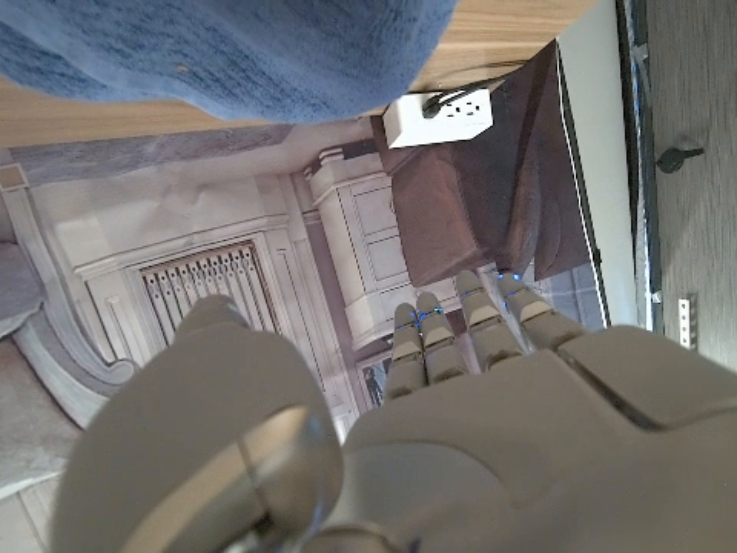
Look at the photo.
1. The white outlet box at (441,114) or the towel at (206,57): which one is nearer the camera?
the towel
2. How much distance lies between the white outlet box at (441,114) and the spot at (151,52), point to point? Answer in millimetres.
370 mm
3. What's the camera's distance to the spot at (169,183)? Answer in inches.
18.3 in
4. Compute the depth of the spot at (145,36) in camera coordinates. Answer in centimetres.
14.7 cm
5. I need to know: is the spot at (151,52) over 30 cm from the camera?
nope
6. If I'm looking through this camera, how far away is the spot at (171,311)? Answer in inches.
18.5 in
